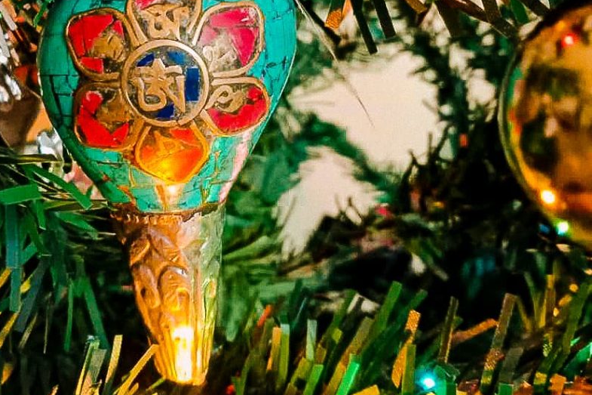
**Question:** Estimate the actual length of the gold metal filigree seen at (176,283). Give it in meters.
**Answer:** Probably 0.027 meters.

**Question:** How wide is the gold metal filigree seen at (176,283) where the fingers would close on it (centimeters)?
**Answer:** It's about 1.3 centimeters across.

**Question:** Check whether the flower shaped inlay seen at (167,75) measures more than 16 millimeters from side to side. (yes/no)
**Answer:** yes

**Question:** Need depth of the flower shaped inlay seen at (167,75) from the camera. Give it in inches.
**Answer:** It's about 6.4 inches away.

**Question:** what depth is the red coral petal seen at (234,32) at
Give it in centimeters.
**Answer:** Maybe 16.6 centimeters.

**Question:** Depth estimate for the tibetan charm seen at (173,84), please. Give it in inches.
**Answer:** Maybe 6.4 inches.

